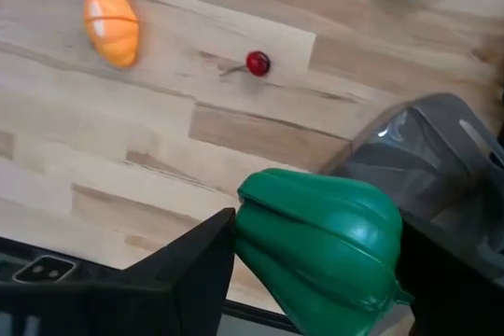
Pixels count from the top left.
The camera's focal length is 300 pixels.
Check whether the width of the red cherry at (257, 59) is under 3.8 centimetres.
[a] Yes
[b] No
[a] Yes
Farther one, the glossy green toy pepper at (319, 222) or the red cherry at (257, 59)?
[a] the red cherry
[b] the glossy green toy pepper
[a] the red cherry
